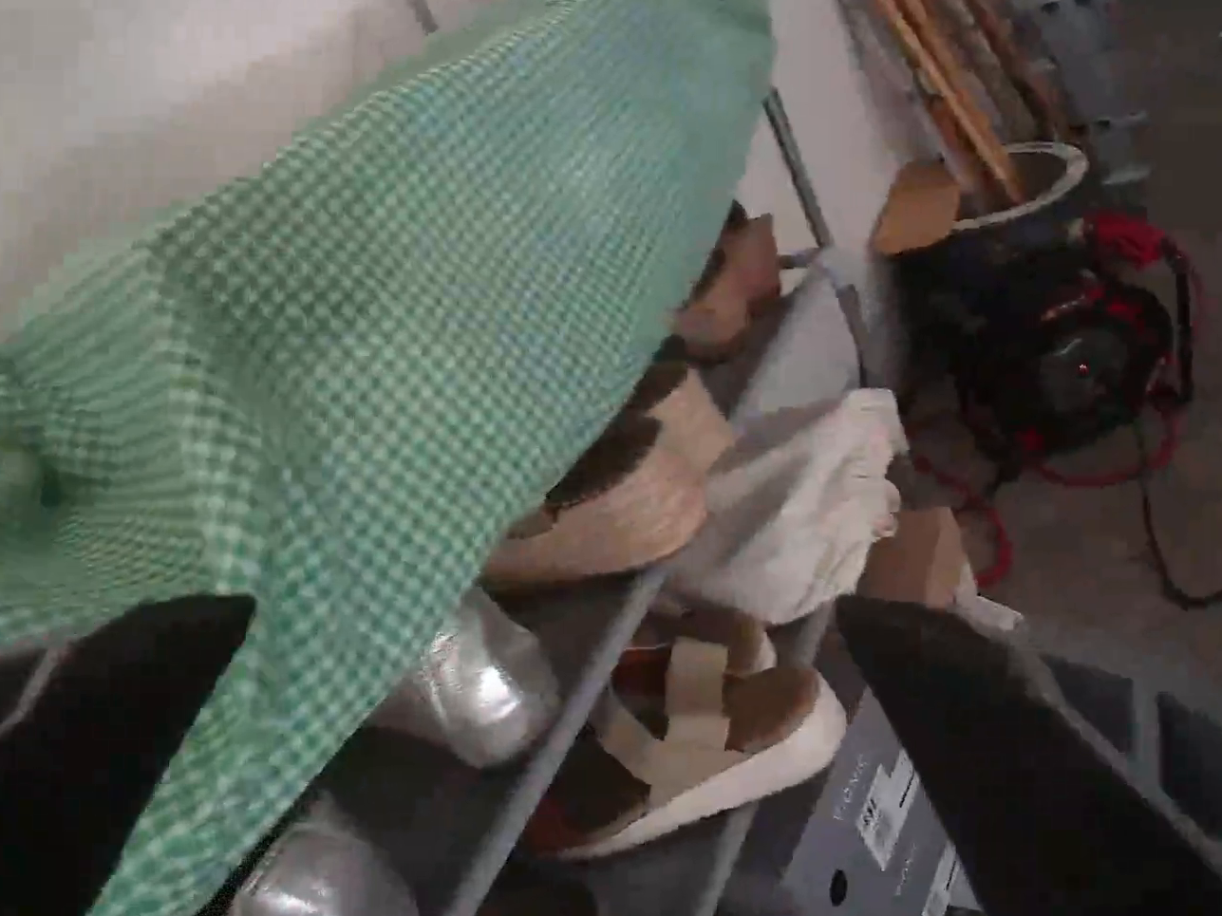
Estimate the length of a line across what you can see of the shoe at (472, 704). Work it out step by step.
Real size ~ 6.5 cm
Edges: (440, 746), (530, 631)
Size in pixels = sqrt((530 - 440)**2 + (746 - 631)**2) = 146 px
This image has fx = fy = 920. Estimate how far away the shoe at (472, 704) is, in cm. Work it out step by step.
Depth = focal length * real size / size in pixels = 920 * 6.5 / 146 = 41.0 cm
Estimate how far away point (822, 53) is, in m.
1.65
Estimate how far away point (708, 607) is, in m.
0.66
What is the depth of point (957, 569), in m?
0.77
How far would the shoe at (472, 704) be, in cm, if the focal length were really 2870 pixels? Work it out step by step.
Depth = focal length * real size / size in pixels = 2870 * 6.5 / 146 = 127.8 cm
